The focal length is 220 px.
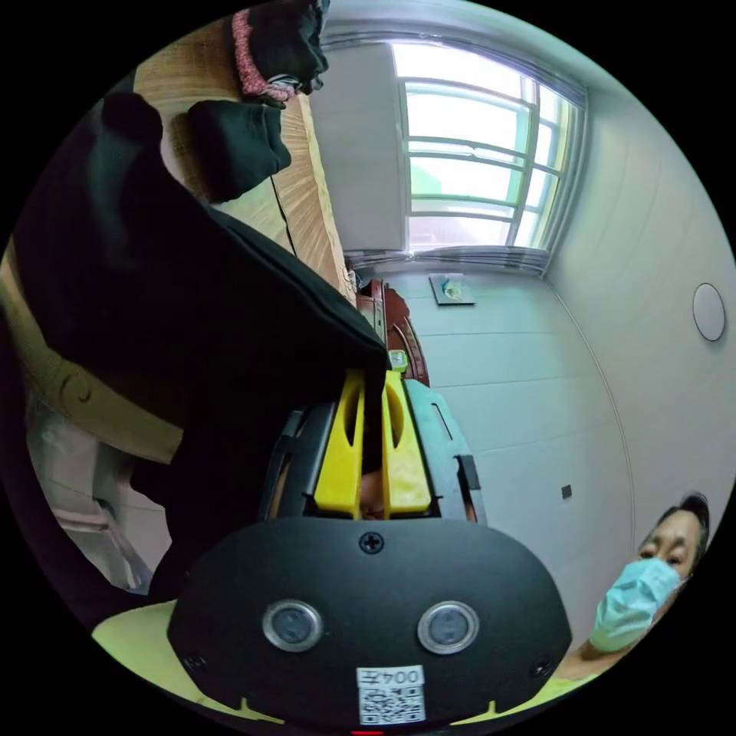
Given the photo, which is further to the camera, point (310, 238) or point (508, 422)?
point (508, 422)

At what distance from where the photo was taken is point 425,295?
2318 mm

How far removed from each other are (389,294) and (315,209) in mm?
1404

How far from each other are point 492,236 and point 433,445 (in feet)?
10.18

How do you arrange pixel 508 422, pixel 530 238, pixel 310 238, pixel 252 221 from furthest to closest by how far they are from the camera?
pixel 530 238 > pixel 508 422 > pixel 310 238 > pixel 252 221

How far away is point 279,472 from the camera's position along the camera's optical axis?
0.224ft

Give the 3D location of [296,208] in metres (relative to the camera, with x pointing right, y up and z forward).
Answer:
(-0.297, 0.672, 0.688)

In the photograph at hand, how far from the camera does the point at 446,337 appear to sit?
6.588ft

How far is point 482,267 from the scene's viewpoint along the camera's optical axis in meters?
2.36

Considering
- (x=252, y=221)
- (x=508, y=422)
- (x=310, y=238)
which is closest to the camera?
(x=252, y=221)

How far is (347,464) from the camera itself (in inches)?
2.82

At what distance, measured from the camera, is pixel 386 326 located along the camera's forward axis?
2000 mm

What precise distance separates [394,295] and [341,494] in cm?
237.9

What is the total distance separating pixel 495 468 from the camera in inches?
54.69

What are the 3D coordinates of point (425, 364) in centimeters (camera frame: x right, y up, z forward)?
(47.7, 9.0, 180.1)

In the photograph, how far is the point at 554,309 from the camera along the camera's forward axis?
6.667 ft

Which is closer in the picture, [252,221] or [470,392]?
[252,221]

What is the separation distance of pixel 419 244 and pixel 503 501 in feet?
9.11

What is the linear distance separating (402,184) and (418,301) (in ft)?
4.14

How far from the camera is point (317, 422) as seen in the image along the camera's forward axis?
8.6cm

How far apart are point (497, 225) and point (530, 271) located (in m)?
0.86

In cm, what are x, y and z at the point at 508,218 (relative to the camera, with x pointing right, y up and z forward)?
(168.7, 190.5, 188.1)

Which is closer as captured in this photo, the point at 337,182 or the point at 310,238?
the point at 310,238
